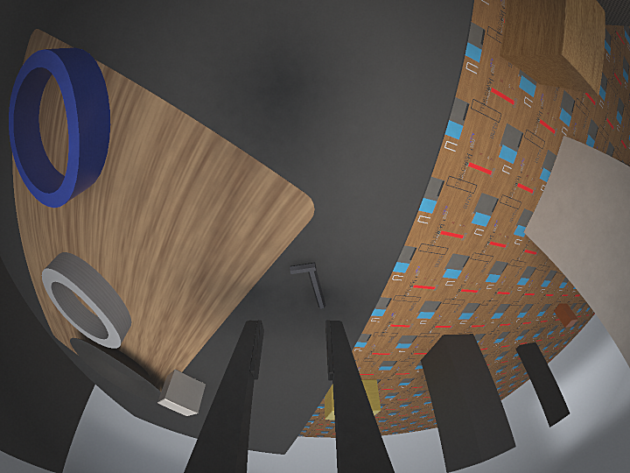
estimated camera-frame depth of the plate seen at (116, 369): 25.8 cm
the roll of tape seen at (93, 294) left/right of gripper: left
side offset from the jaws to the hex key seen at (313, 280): right by 1.1 cm
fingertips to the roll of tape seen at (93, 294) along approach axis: 1.5 cm
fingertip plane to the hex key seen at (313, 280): 2.5 cm
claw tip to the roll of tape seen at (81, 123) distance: 14.9 cm
